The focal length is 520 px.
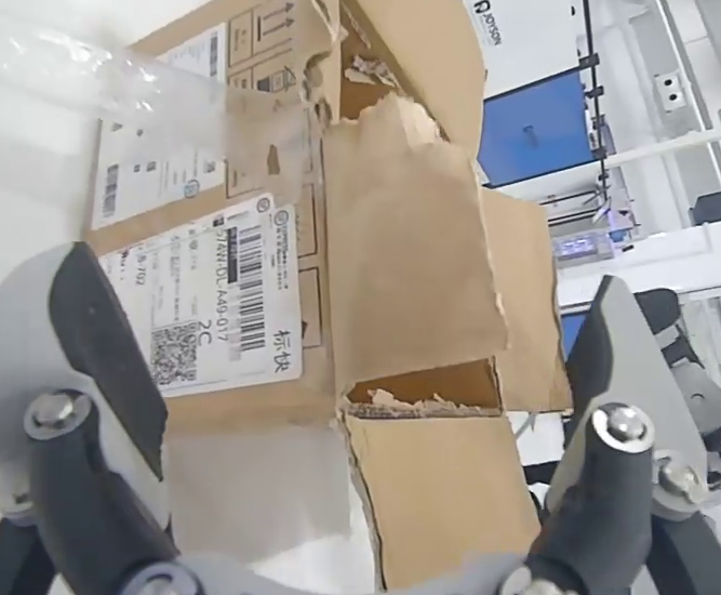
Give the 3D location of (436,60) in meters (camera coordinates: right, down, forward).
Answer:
(0.061, -0.189, 0.399)

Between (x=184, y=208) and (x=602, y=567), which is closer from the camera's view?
(x=602, y=567)

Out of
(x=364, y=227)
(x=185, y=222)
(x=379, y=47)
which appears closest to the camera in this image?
(x=364, y=227)

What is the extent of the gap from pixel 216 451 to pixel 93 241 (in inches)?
6.62

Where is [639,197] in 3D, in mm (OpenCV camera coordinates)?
(3345, -1199, 6132)

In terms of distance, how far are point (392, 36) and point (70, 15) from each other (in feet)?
0.682

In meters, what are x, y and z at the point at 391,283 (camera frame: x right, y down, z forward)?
(0.012, -0.005, 0.189)

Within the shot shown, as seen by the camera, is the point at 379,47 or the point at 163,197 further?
the point at 379,47

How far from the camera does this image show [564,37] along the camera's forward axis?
3.018m

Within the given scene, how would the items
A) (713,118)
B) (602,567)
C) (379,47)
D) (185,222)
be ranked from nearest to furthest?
(602,567), (185,222), (379,47), (713,118)

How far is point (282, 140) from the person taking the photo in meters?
0.223

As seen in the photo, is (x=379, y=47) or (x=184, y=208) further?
(x=379, y=47)

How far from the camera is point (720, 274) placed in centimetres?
546.9

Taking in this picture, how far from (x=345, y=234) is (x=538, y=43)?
135.00 inches

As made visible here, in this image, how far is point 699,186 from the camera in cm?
595.8

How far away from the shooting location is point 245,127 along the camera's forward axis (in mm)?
231

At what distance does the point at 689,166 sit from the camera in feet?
19.544

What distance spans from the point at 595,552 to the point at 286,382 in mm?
146

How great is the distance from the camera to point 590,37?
119.78 inches

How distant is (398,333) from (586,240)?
6363 millimetres

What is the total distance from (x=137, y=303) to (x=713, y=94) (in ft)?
24.480

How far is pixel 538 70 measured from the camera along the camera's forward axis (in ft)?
10.827

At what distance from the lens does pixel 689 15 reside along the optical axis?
582.7 centimetres
